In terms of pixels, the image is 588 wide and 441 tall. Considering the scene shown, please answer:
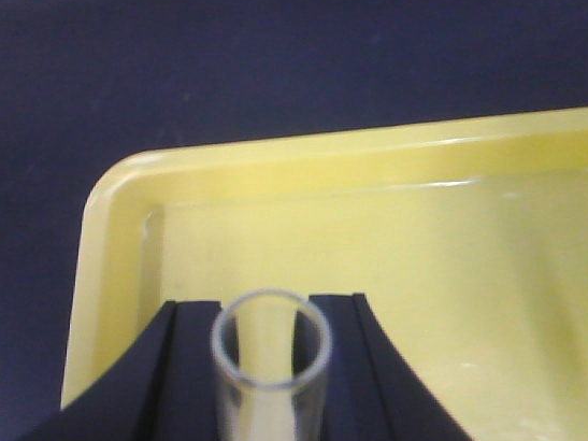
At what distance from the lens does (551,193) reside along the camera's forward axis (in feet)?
0.994

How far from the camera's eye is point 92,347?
0.258 m

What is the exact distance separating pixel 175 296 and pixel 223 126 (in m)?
0.117

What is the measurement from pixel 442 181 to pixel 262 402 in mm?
246

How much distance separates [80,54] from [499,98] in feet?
0.946

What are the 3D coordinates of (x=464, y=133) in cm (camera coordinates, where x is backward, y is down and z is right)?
(-28.6, -4.6, 9.0)

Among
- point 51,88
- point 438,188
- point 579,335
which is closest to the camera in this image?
point 579,335

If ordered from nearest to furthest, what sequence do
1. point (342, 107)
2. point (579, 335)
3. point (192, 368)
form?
point (192, 368), point (579, 335), point (342, 107)

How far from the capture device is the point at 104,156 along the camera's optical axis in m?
0.335

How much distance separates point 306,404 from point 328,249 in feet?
0.717

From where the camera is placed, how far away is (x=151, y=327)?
0.313 feet

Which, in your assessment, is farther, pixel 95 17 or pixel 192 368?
pixel 95 17

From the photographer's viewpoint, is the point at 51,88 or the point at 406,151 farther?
the point at 51,88

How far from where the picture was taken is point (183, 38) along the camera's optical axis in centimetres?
37.4

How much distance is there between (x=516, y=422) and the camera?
0.847 feet

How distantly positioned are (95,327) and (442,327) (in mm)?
176

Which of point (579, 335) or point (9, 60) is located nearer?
point (579, 335)

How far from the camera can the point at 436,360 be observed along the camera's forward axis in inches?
10.67

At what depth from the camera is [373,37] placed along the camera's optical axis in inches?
14.20

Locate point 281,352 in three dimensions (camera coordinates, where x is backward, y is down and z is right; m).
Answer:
(-0.109, 0.027, -0.003)

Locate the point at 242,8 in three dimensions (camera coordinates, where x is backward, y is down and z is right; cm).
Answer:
(-38.2, -15.5, -3.8)

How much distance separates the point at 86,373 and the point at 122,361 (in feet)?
0.620

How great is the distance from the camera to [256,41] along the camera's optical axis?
36.7cm
